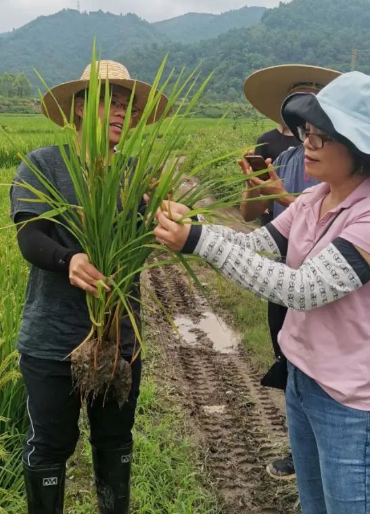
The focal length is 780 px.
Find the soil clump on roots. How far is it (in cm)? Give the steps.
Pixel: (101, 370)
Opposite edges: (76, 349), (128, 394)
Apparent size = √((128 − 76)² + (394 − 349)²) = 69 px
Physical size ≈ 19.3 cm
Depth = focal length × physical size ÷ apparent size = 780 × 19.3 ÷ 69 = 218.2 cm
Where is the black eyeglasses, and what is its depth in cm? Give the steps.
Pixel: (122, 106)
Opposite edges: (100, 97), (139, 113)
Apparent size = √((139 − 100)² + (113 − 97)²) = 42 px
Physical size ≈ 13.0 cm
Depth = focal length × physical size ÷ apparent size = 780 × 13.0 ÷ 42 = 241.4 cm
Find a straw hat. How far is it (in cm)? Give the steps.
Pixel: (82, 83)
Opposite edges: (44, 95), (164, 95)
Apparent size = 164 − 44 = 120 px
Physical size ≈ 37.6 cm
Depth = focal length × physical size ÷ apparent size = 780 × 37.6 ÷ 120 = 244.4 cm
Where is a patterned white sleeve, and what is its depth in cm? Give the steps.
Pixel: (279, 275)
Opposite edges: (193, 252), (357, 288)
Apparent size = √((357 − 193)² + (288 − 252)²) = 168 px
Physical size ≈ 42.2 cm
Depth = focal length × physical size ÷ apparent size = 780 × 42.2 ÷ 168 = 195.9 cm
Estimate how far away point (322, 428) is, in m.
2.070
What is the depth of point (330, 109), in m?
1.940
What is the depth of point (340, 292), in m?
1.929
